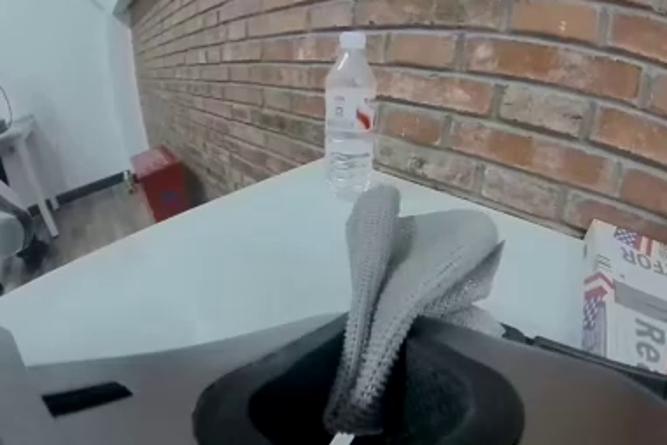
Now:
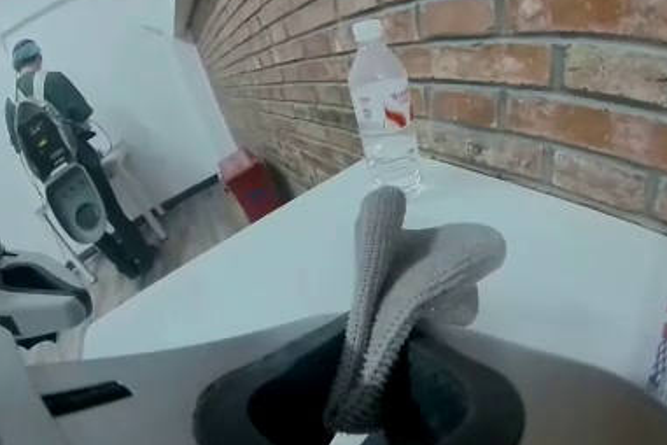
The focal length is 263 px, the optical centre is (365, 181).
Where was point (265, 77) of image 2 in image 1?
[207, 73]
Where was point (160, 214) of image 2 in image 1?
[54, 208]
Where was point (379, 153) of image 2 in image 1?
[341, 151]
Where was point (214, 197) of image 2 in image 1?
[115, 197]
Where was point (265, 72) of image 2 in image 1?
[208, 68]
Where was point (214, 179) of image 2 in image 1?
[118, 178]
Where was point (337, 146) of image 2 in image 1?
[274, 152]
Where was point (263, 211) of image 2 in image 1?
[177, 210]
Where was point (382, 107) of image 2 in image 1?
[354, 108]
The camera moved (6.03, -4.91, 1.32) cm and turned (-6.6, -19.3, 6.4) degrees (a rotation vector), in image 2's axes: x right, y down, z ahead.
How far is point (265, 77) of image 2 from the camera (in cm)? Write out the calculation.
Match in image 1: (207, 73)
Lens distortion: too large to triangulate
Depth ≈ 90.9 cm
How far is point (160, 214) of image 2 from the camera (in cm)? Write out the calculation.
Match in image 1: (54, 208)
Lens distortion: too large to triangulate
Depth ≈ 222.7 cm
